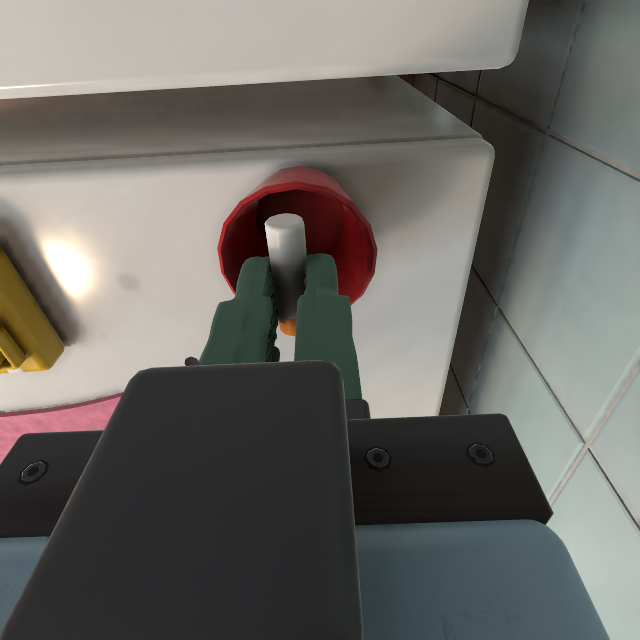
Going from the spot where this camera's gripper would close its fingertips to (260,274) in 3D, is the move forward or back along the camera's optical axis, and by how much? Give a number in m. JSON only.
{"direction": "back", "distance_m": 0.019}

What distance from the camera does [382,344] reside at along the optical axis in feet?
0.845

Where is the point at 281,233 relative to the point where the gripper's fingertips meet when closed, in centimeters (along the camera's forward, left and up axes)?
(-2.4, 0.2, 1.6)

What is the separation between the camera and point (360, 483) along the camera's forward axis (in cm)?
6.4

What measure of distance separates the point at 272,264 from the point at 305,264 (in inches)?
0.49

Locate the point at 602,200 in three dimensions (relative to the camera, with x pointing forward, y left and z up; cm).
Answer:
(22.1, -16.1, 6.8)

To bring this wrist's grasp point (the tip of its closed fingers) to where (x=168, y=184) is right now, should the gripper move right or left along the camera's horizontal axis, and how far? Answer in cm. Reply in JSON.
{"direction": "left", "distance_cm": 6.3}

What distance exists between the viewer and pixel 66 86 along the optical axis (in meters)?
0.165

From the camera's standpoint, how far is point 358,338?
0.254 meters

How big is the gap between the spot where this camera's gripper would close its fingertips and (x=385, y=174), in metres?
0.078

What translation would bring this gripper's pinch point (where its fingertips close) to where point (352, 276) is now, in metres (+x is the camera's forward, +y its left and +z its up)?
(0.026, -0.027, 0.007)

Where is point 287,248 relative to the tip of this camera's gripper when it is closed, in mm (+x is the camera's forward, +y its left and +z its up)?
(-20, 0, 11)

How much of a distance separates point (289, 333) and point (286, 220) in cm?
4.7

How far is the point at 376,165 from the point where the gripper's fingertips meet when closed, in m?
0.077

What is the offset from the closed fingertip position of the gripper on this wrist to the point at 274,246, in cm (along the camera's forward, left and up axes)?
(-2.0, 0.5, 1.2)

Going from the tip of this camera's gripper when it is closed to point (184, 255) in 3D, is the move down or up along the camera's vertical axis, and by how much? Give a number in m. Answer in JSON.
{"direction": "up", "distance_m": 0.022}

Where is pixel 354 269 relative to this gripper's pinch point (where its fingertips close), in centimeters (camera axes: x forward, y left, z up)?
(2.6, -2.8, 1.0)

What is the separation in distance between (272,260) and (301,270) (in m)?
0.011

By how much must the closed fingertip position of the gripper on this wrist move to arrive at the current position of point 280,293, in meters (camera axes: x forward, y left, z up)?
(-0.008, 0.004, -0.004)

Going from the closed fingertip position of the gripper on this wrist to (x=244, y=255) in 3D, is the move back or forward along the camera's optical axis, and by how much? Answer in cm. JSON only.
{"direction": "forward", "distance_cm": 2.7}
